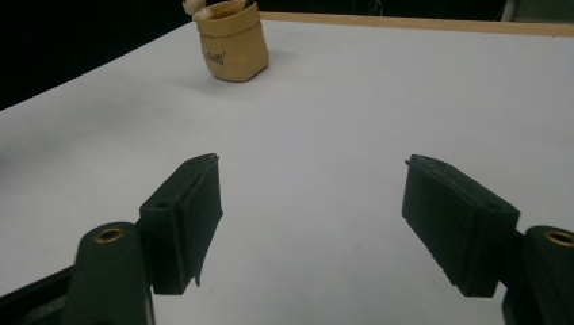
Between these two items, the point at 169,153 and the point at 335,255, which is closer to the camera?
the point at 335,255

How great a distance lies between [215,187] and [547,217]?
185 millimetres

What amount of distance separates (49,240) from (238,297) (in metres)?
0.164

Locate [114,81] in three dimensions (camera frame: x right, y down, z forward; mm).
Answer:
(-257, -120, 437)

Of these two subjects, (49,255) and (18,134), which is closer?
(49,255)

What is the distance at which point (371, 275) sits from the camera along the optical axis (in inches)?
6.31

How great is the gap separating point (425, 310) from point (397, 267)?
0.081 feet

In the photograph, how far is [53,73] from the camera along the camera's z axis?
1.923 ft

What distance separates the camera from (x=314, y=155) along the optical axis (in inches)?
9.49

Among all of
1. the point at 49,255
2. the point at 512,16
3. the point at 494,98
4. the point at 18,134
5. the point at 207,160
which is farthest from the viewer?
the point at 512,16

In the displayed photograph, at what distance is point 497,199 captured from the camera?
74 mm

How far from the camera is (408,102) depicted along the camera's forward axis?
0.273m

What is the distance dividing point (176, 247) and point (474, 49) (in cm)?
37.3

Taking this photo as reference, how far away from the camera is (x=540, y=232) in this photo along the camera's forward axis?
2.65 inches

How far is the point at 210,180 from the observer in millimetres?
94

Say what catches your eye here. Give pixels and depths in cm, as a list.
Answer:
- cup (233,45): 33.7 cm

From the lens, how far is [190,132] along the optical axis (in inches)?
11.85

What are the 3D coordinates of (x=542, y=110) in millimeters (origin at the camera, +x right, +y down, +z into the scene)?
(202, -41, 231)
